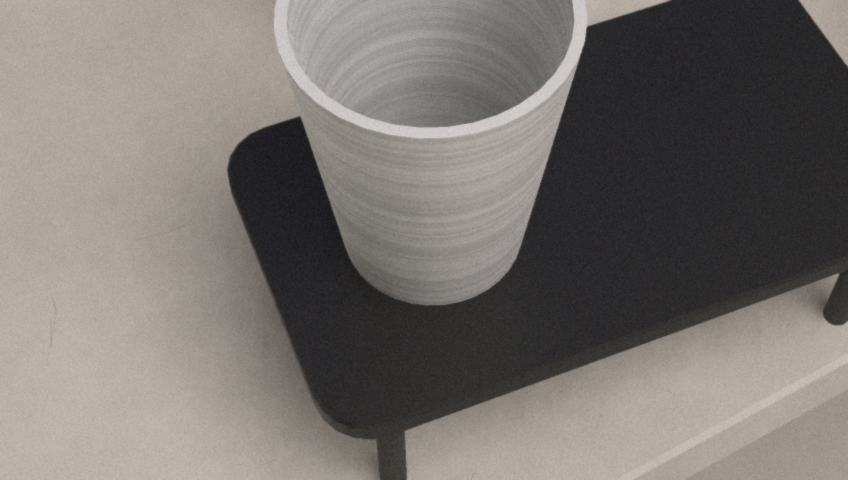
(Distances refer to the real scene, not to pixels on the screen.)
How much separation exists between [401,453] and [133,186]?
5.92 inches

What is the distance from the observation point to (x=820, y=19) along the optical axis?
1.755ft

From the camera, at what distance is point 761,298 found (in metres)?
0.40

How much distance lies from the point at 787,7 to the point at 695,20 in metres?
0.03

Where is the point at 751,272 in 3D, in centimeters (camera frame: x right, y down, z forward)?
(9.3, 0.9, 40.2)

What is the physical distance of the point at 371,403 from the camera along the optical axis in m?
0.38

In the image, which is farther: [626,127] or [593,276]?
[626,127]

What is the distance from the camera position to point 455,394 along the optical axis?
382mm

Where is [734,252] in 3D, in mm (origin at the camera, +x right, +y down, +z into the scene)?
(89, 4, 406)

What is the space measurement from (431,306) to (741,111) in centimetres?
11.8

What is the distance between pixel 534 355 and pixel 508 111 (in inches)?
3.65

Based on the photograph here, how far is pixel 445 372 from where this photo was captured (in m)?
0.39

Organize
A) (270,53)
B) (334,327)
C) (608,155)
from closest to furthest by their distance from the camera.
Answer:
(334,327), (608,155), (270,53)

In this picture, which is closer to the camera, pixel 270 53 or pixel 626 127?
pixel 626 127

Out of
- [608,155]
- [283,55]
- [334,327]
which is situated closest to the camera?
[283,55]

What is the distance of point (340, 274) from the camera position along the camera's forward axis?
0.40 metres

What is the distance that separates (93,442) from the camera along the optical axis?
442 mm

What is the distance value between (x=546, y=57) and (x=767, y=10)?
0.13 m

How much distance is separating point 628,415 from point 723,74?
0.11 metres

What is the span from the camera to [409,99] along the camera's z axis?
1.320 ft

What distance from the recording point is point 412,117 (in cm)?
40.8

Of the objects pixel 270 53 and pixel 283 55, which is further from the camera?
pixel 270 53

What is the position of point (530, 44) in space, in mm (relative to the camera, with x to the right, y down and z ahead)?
(28, -51, 369)
